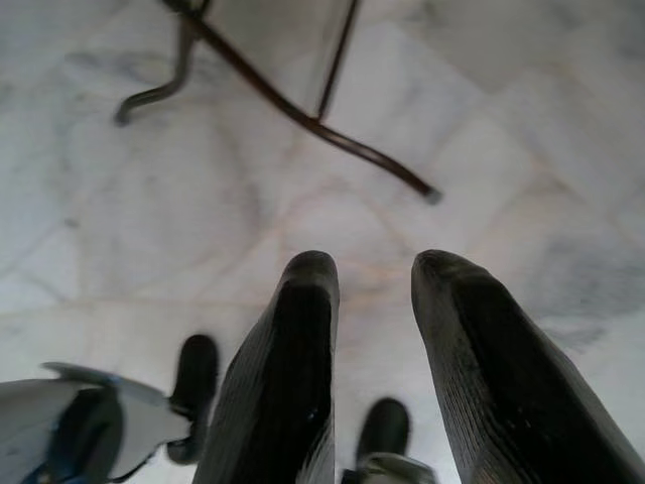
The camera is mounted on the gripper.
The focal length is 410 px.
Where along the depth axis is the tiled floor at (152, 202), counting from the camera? Approximately 789 mm.
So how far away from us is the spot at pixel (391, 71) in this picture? Looks like 802 mm.
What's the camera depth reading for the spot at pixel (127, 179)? Approximately 813 mm.
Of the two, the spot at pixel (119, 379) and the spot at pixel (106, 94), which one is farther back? The farther one is the spot at pixel (106, 94).
